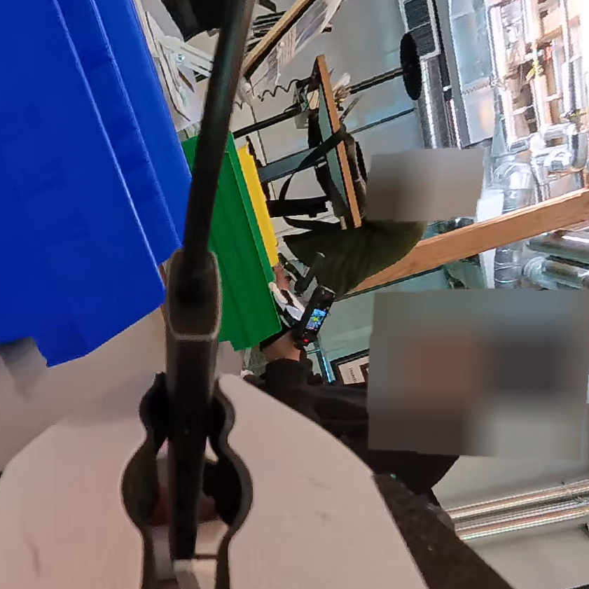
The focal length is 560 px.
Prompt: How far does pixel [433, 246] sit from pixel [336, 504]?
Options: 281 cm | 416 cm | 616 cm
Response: 416 cm

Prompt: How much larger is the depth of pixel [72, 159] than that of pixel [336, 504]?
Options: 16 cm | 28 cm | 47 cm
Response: 16 cm

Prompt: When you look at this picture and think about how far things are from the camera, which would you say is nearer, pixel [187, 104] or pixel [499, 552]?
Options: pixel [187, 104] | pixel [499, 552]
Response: pixel [187, 104]

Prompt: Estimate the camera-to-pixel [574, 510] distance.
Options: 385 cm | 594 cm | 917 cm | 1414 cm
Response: 385 cm

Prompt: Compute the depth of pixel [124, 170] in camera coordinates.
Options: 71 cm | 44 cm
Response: 44 cm

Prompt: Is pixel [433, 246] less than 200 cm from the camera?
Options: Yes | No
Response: No

